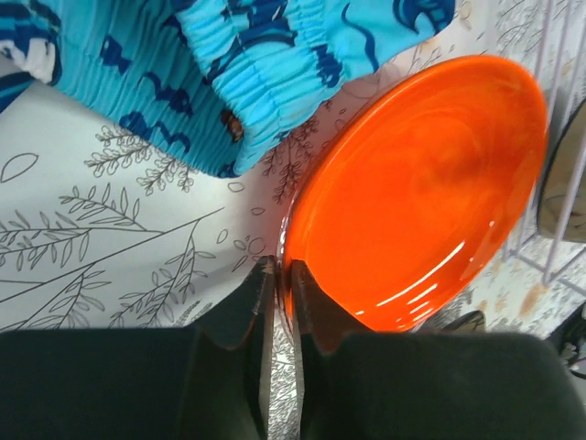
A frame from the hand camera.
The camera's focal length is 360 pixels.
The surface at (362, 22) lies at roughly 0.108 m from the camera.
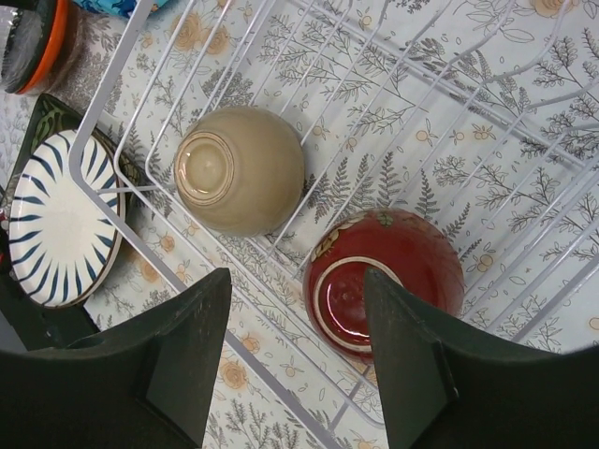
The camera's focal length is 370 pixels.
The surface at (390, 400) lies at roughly 0.105 m from the camera.
